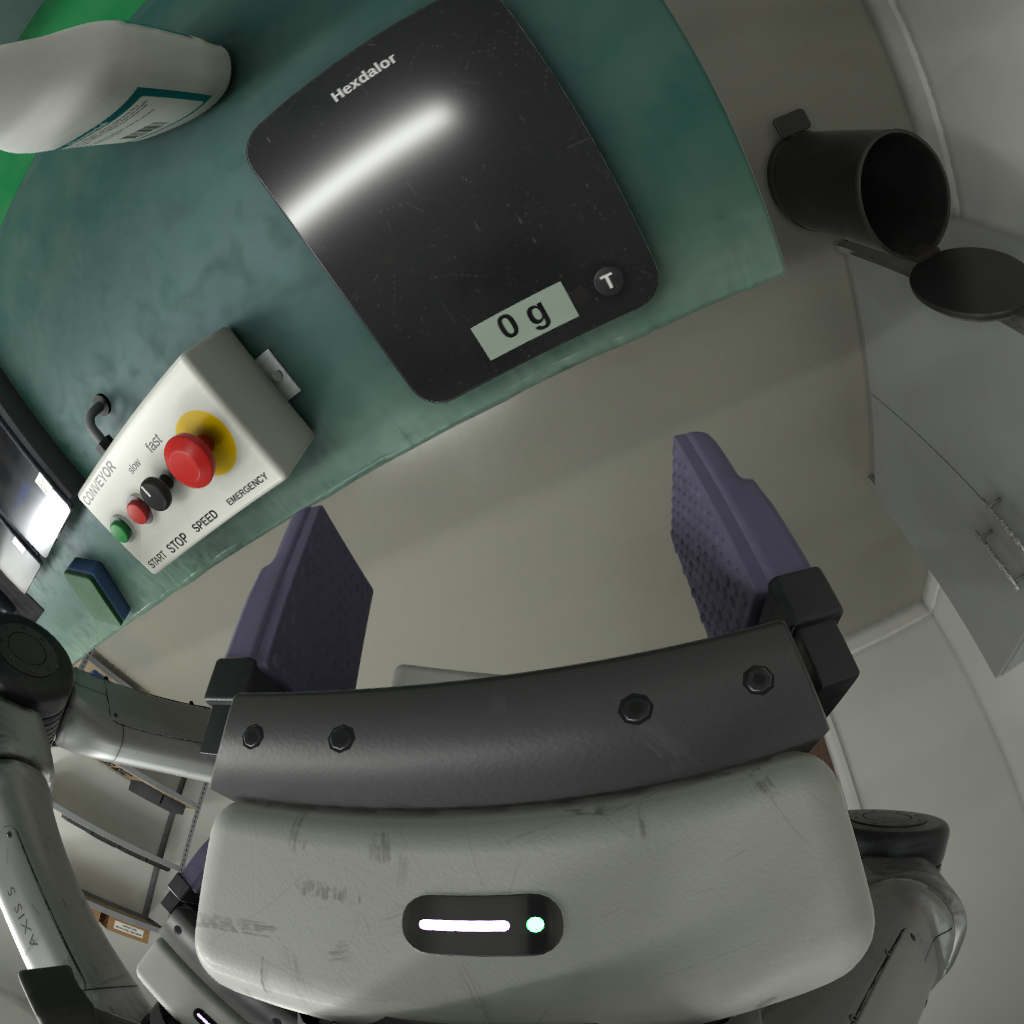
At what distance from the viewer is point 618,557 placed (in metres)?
1.486

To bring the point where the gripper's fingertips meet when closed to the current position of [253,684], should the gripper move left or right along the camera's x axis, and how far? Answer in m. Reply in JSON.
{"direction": "left", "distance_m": 0.051}

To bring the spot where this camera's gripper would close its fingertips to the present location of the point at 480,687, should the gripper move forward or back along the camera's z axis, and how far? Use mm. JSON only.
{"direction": "back", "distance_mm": 66}

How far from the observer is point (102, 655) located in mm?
2186

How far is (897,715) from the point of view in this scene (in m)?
1.431

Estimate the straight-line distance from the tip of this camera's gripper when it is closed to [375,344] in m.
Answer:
0.213

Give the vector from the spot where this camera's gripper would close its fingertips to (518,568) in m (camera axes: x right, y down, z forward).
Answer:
(0.023, 0.180, 1.390)

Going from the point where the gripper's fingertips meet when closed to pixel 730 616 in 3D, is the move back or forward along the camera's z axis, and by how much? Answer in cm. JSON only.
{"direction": "back", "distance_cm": 4.2}

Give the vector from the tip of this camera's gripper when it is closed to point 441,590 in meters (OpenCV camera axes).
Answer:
(-0.240, 0.267, 1.465)

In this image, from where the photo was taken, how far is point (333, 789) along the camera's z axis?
5.6cm

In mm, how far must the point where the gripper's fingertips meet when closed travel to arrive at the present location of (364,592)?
49

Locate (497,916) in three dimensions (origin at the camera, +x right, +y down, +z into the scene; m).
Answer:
(-0.002, 0.046, 0.040)

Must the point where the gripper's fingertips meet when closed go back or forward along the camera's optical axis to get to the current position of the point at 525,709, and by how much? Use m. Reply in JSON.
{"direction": "back", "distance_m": 0.070}

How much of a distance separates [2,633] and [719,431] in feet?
4.627

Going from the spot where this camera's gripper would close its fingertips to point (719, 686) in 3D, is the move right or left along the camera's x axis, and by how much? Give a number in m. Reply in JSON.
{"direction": "right", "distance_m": 0.030}

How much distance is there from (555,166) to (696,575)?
22.1 cm

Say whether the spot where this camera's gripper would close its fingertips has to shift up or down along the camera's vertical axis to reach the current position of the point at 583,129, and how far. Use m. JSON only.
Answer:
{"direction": "up", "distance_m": 0.204}

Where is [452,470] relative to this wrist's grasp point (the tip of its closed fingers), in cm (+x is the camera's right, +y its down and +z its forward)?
(-16.1, -11.7, 115.6)

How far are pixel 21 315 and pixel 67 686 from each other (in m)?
0.336

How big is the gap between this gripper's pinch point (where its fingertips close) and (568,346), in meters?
0.196
